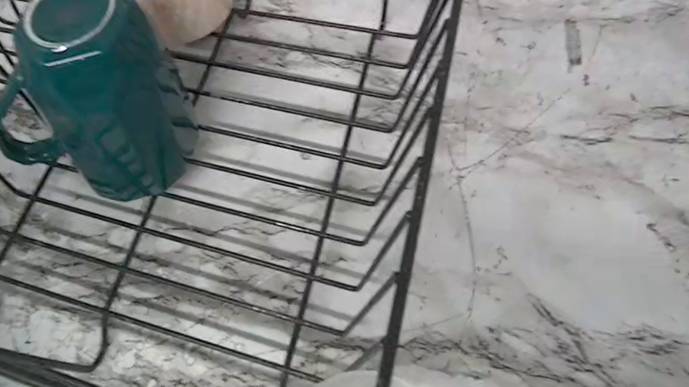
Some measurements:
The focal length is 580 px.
How far should the jaws open to grab the dark teal mug at pixel (94, 71), in millimeters? Format: JSON
Answer: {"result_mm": 108}
I want to know how far the dish rack at pixel (167, 307) is from the dark teal mug at pixel (94, 71). Give it in millimeters. Format: JSON
Answer: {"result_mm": 144}
From where this photo was taken, how far away is the dish rack at pixel (167, 307), in millimeters? Format: JSON
Answer: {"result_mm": 356}
How far away does the dark teal mug at pixel (94, 71) sit from the point where this was shot, in millimeters? Format: JSON
Answer: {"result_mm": 290}
